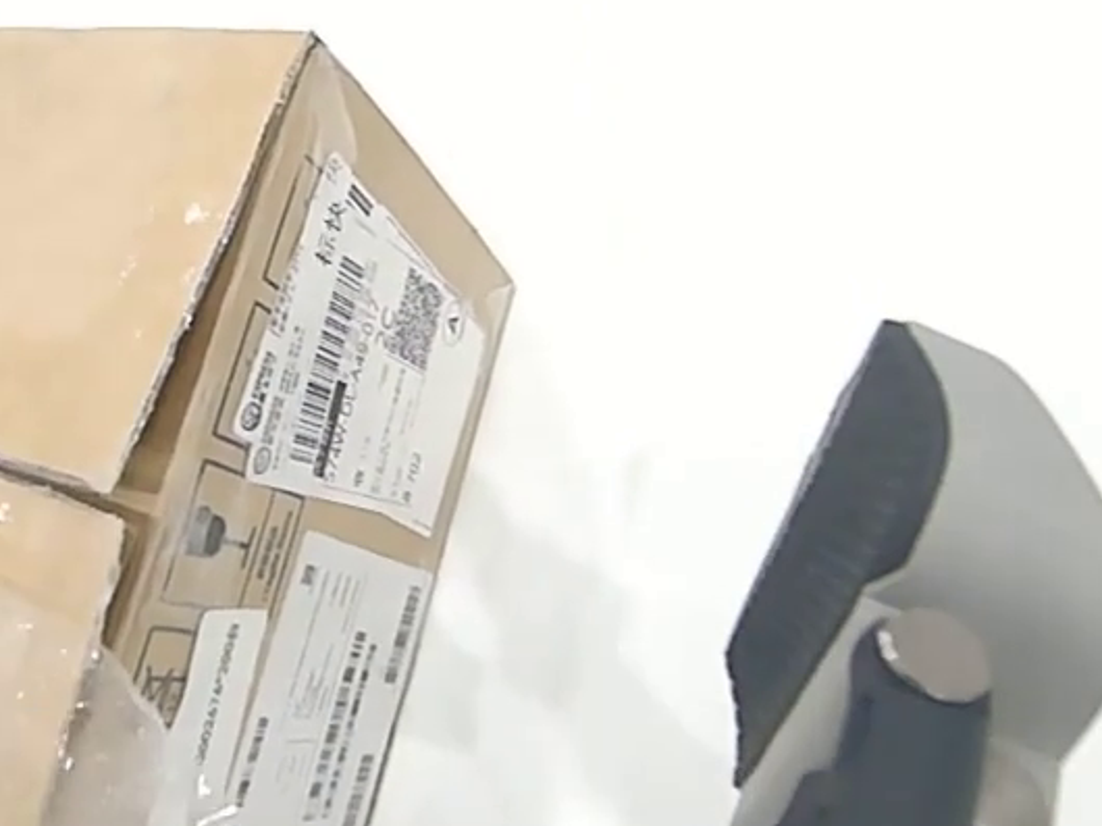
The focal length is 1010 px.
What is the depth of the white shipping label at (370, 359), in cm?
29.2
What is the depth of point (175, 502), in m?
0.228
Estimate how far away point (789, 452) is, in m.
0.322
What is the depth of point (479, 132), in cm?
40.5
